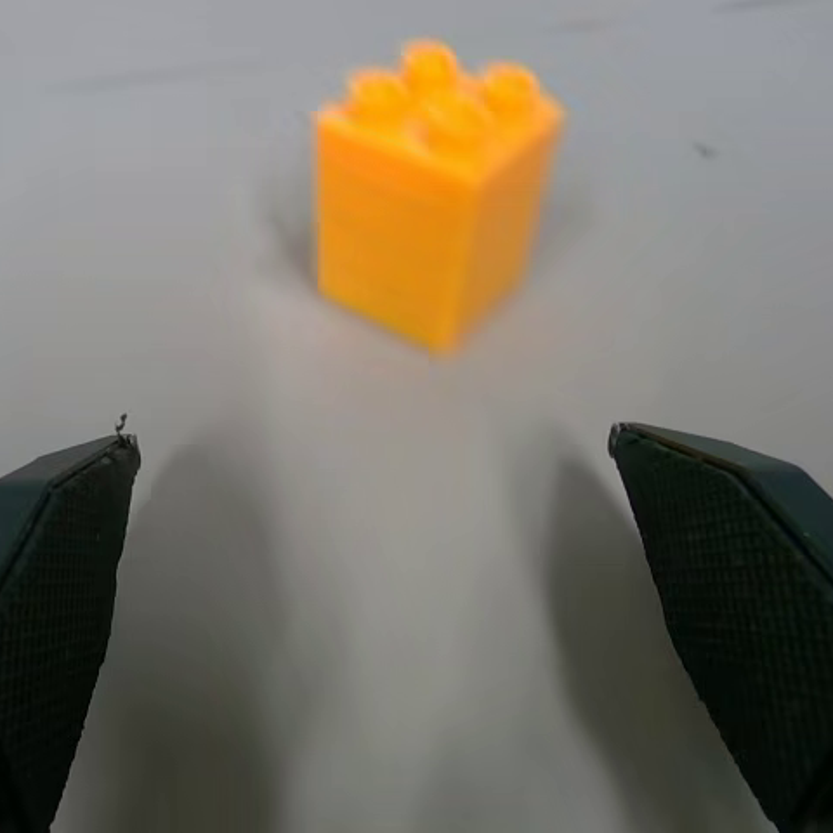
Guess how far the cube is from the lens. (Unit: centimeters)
Seen from the camera, the cube lies at a depth of 10.1 cm.
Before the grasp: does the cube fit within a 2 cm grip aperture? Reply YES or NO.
NO
